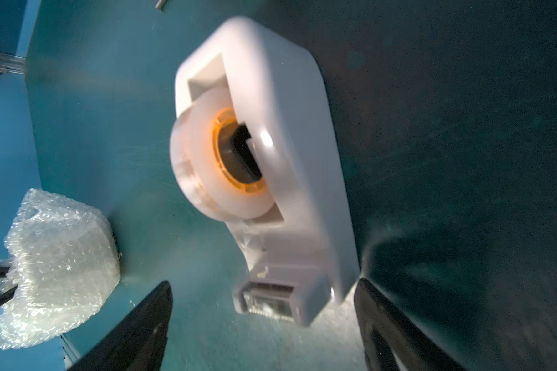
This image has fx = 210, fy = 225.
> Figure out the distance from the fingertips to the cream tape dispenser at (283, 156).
About 63 mm.
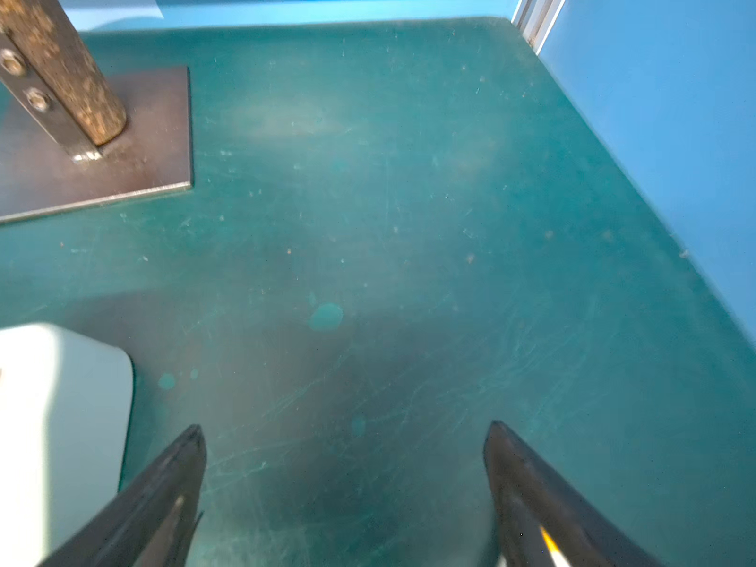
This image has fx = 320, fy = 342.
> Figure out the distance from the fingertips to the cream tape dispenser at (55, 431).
About 102 mm.
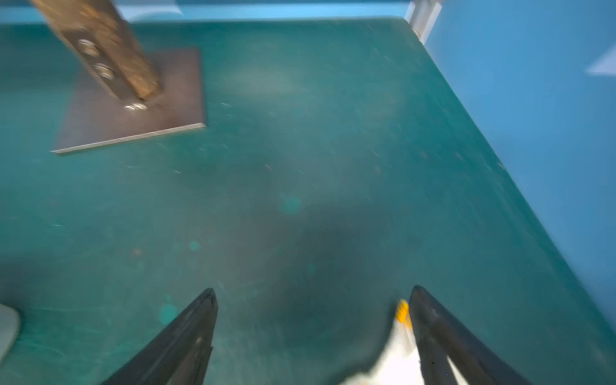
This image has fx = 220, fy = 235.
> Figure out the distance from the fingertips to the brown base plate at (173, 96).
About 282 mm.
